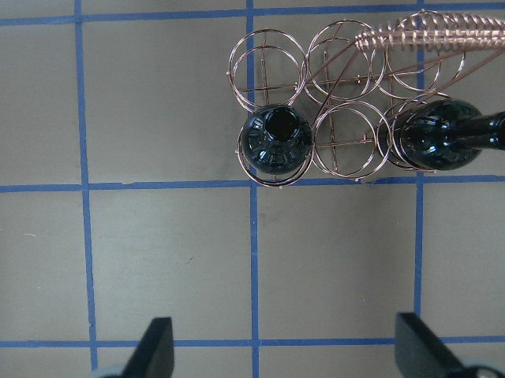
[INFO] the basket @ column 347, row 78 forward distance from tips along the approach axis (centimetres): 37
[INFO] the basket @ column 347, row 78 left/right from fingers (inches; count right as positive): +5
